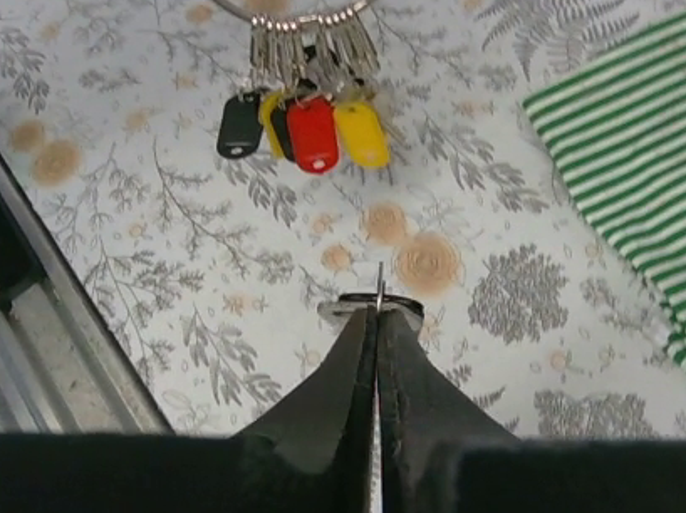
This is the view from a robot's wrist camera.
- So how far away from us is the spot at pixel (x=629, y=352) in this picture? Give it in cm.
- 36.1 cm, roughly.
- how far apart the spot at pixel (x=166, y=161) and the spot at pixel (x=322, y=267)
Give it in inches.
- About 5.8 in.
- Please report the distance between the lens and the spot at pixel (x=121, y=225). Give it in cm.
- It's roughly 46.4 cm from the lens.
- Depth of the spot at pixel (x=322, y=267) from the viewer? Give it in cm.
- It's roughly 42.0 cm from the lens.
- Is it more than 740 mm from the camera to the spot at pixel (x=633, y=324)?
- nope
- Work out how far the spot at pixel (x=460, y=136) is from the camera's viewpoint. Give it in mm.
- Somewhere near 438 mm.
